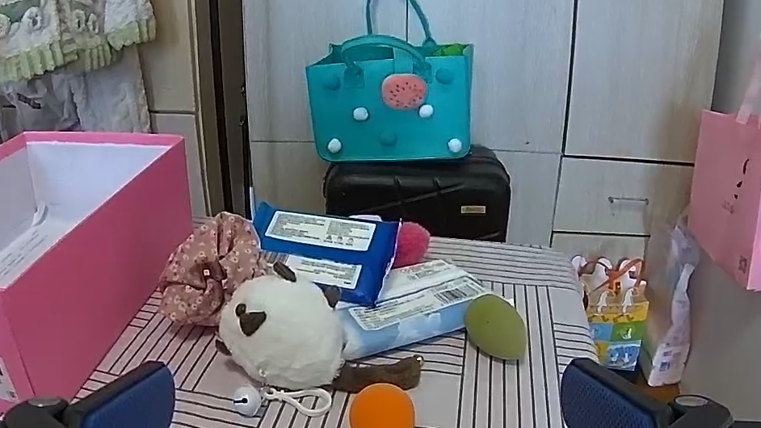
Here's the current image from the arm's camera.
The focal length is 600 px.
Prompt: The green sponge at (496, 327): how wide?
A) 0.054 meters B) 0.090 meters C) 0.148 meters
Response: A) 0.054 meters

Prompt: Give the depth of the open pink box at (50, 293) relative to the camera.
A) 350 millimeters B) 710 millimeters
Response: A) 350 millimeters

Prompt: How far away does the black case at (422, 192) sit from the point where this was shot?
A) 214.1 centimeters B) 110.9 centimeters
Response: B) 110.9 centimeters

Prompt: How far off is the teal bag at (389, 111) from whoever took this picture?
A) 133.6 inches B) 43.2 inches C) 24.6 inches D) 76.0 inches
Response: B) 43.2 inches

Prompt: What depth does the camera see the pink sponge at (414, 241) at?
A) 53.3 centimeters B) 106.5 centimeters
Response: A) 53.3 centimeters

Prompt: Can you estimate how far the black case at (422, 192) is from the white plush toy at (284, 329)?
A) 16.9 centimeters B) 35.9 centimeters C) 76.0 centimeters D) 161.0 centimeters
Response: C) 76.0 centimeters

